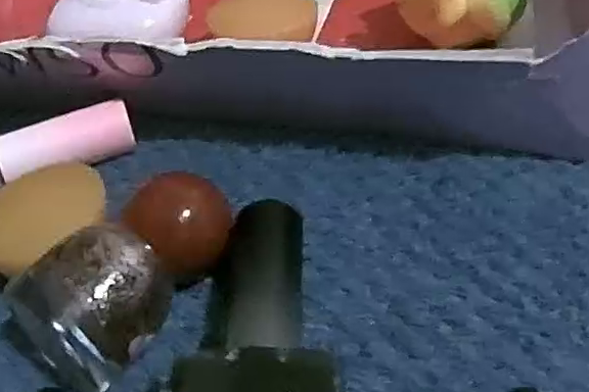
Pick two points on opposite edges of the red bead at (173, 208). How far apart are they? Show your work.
Actual size: about 2.5 cm
Endpoints: (146, 181), (220, 255)
Apparent size = sqrt((220 - 146)^2 + (255 - 181)^2) = 105 px
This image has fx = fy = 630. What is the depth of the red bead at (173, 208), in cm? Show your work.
Depth = focal length * actual size / apparent size = 630 * 2.5 / 105 = 15.0 cm
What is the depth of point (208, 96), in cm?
17.7
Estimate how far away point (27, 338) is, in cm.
14.5
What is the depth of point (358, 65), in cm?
15.0
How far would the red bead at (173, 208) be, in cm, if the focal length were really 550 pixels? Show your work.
Depth = focal length * actual size / apparent size = 550 * 2.5 / 105 = 13.1 cm
